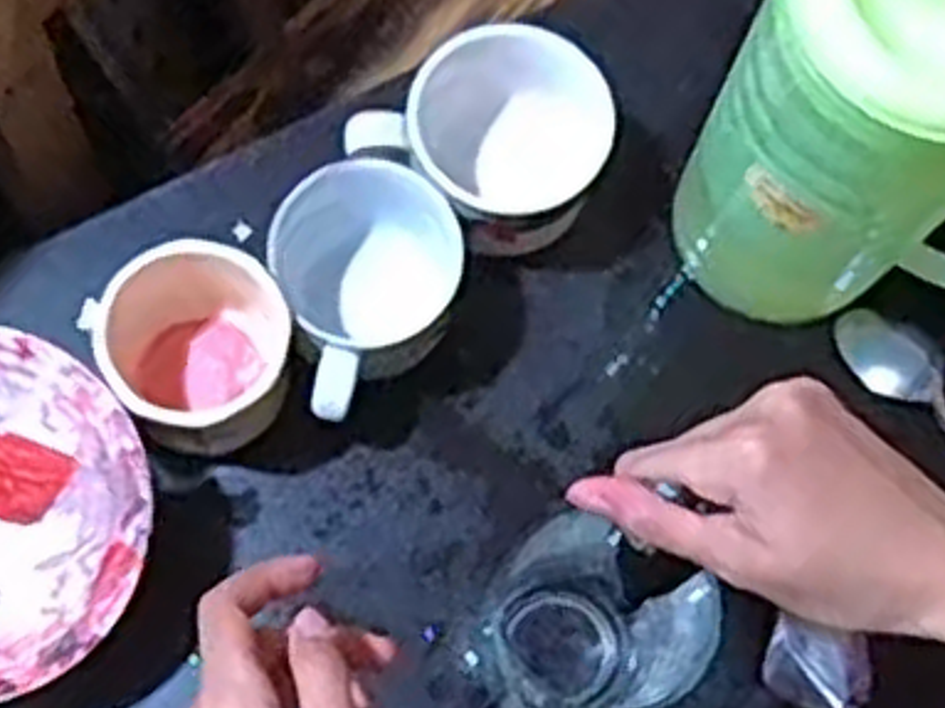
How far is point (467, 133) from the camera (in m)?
0.600
